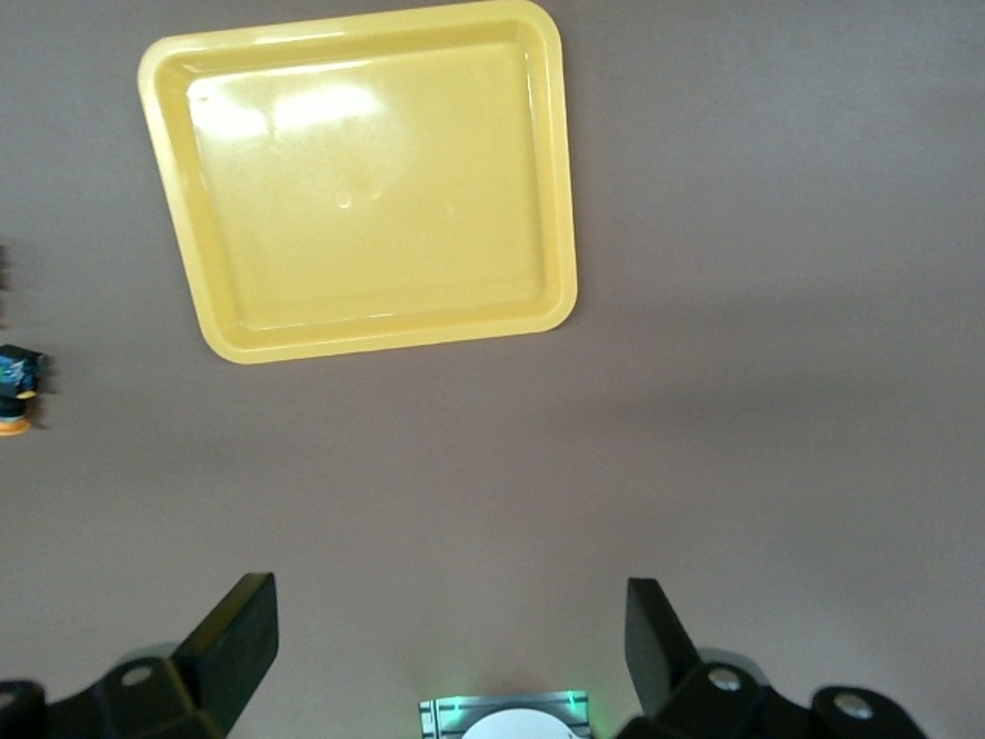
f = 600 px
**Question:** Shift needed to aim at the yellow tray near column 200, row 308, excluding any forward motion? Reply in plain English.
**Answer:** Move the gripper 245 millimeters to the left and 73 millimeters up.

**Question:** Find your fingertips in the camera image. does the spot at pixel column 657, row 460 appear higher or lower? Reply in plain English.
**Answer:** In the camera image, the spot at pixel column 657, row 460 appears higher than the fingertips.

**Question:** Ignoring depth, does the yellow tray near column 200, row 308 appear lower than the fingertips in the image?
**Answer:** No.

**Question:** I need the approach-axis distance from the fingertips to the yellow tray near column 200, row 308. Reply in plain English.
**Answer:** 369 millimeters or so.

